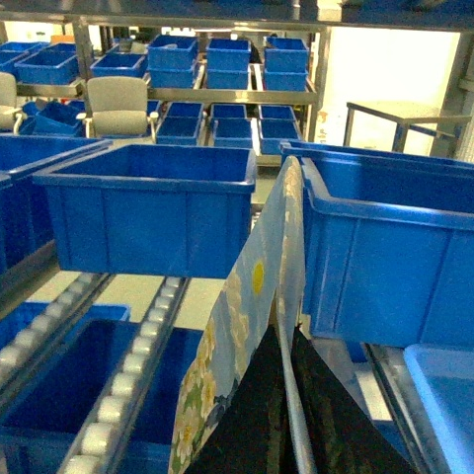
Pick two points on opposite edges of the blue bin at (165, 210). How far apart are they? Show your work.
Real span ≈ 31.3 cm
Endpoints: (50, 206), (249, 214)
Span in the image = √((249 − 50)² + (214 − 206)²) = 199 px
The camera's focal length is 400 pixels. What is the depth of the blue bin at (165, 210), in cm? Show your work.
Depth = focal length × real span ÷ span in the image = 400 × 31.3 ÷ 199 = 62.9 cm
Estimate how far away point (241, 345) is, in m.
0.132
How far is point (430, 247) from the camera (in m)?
0.413
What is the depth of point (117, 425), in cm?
37.9
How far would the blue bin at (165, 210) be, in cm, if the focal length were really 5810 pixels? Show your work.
Depth = focal length × real span ÷ span in the image = 5810 × 31.3 ÷ 199 = 913.8 cm
